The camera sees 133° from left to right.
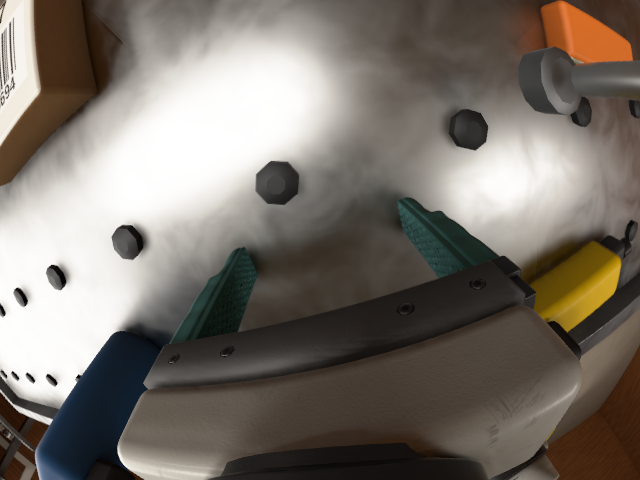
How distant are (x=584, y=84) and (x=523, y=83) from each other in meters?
0.035

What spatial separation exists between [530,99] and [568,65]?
3.1 centimetres

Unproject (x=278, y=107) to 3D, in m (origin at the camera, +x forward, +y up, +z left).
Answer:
(0.152, 0.080, 0.025)

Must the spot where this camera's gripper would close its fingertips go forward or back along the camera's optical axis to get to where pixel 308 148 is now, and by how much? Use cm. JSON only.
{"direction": "back", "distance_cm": 2.3}

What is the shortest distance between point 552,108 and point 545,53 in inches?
1.09

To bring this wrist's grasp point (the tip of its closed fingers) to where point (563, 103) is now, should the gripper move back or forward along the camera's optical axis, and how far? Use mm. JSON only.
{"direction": "back", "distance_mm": 100}

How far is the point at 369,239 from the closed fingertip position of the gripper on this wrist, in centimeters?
3.1

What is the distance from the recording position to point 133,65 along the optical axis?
0.132 meters

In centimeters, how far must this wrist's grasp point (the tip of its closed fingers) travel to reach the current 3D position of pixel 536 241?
18.8

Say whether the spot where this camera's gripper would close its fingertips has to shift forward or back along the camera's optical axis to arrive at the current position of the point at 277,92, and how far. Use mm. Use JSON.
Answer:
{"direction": "back", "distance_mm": 37}

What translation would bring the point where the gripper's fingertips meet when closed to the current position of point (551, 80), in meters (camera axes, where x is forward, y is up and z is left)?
(-0.104, 0.074, -0.106)

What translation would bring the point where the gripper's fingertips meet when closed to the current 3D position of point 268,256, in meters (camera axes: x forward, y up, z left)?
(0.005, -0.012, 0.039)

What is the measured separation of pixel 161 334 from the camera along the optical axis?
0.220 metres

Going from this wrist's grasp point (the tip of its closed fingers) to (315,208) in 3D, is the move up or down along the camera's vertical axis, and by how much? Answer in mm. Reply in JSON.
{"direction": "up", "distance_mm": 20}

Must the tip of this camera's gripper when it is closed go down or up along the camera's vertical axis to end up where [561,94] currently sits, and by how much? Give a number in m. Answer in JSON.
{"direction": "up", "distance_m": 0.070}

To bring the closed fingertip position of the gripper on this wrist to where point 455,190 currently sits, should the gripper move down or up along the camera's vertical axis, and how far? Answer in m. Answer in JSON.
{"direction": "up", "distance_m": 0.034}

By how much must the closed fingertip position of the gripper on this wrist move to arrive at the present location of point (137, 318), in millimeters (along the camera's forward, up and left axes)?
(28, -74, 174)

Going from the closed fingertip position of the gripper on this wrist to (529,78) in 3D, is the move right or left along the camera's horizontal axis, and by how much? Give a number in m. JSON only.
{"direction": "right", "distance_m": 0.100}

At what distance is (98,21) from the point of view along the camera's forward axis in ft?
0.368

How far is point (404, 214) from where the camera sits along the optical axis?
16.4 centimetres
